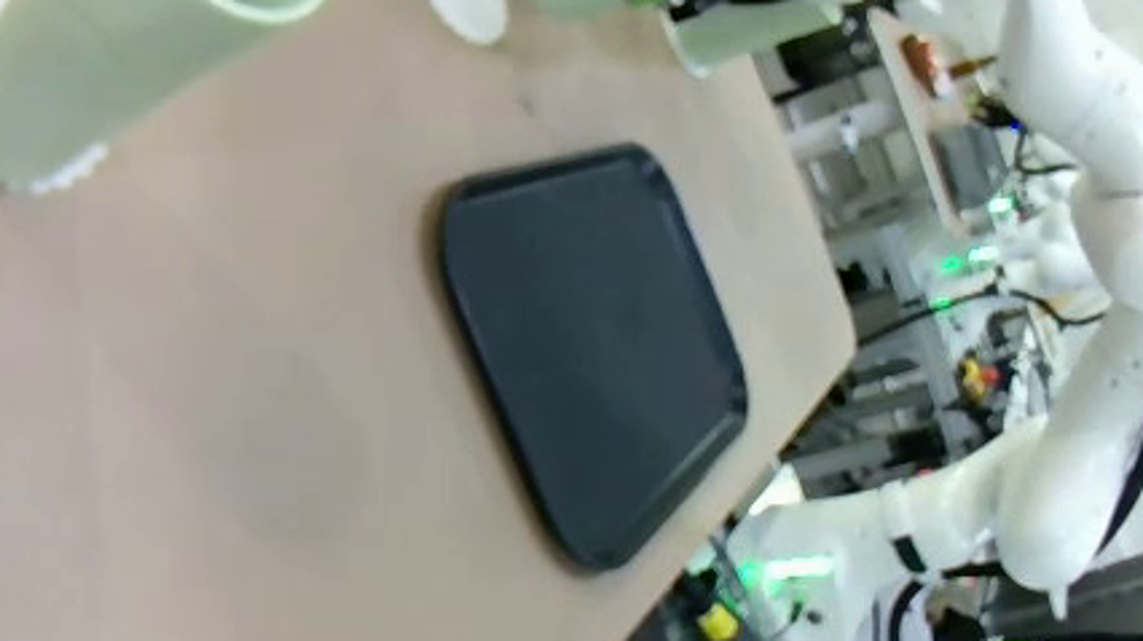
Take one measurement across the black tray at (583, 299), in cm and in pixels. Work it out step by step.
Actual span ~ 26.3 cm
Opposite edges: (531, 167), (670, 513)
Span in the image = sqrt((670 - 531)**2 + (513 - 167)**2) = 373 px
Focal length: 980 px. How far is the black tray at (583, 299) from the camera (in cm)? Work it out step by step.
Distance = focal length * actual span / span in the image = 980 * 26.3 / 373 = 69.1 cm
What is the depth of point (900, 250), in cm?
253.5
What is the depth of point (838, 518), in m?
1.104
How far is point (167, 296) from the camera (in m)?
0.394
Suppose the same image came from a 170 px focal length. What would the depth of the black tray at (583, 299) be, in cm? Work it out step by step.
Distance = focal length * actual span / span in the image = 170 * 26.3 / 373 = 12.0 cm
